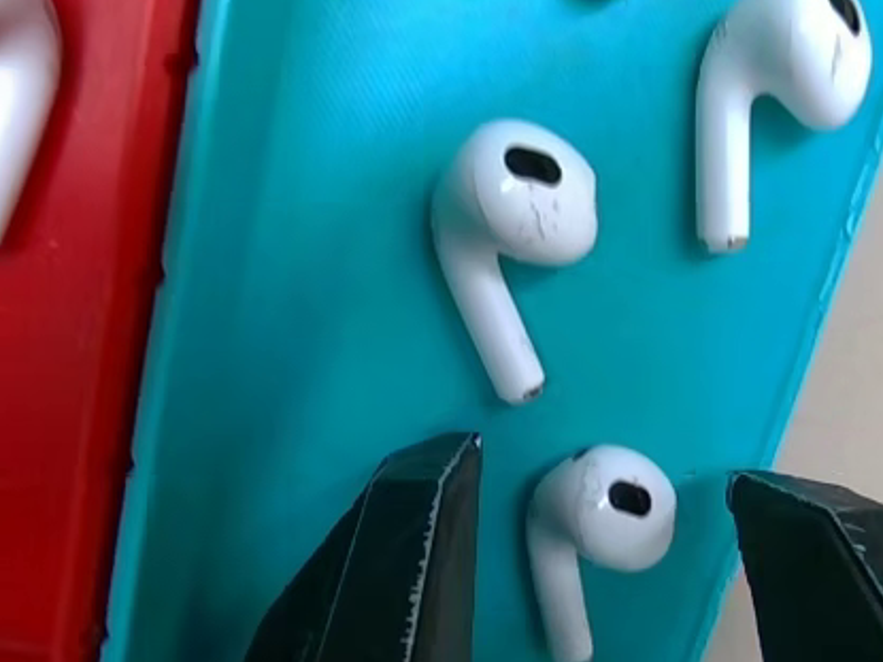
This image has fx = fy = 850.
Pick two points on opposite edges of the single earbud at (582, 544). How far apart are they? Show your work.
True size ≈ 2.4 cm
Edges: (538, 608), (646, 455)
Size in pixels = sqrt((646 - 538)^2 + (608 - 455)^2) = 187 px
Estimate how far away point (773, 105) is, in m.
0.097
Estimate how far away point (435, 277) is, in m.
0.096
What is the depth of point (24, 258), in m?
0.087
